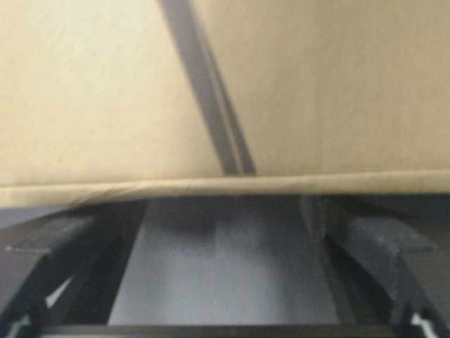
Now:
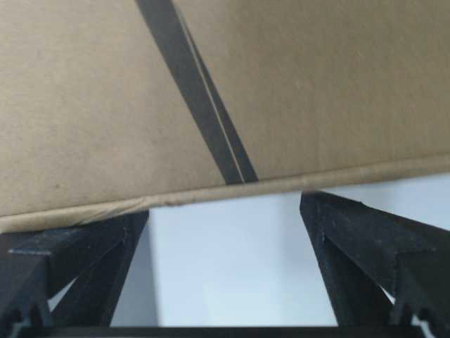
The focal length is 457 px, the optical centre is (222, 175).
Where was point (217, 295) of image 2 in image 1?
out of view
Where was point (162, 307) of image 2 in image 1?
out of view
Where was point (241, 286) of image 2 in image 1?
out of view
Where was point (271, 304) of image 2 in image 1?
out of view
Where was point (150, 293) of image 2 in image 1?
out of view
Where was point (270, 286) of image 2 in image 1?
out of view
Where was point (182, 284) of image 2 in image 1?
out of view
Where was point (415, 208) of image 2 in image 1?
out of view
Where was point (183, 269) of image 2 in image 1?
out of view
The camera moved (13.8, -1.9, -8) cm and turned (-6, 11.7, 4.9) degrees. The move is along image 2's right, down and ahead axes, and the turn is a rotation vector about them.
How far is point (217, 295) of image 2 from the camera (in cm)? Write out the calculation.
Match in image 1: out of view, so can't triangulate
Depth by eye ~ 27.5 cm
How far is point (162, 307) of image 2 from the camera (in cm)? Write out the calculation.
Match in image 1: out of view, so can't triangulate
Depth by eye ~ 27.4 cm
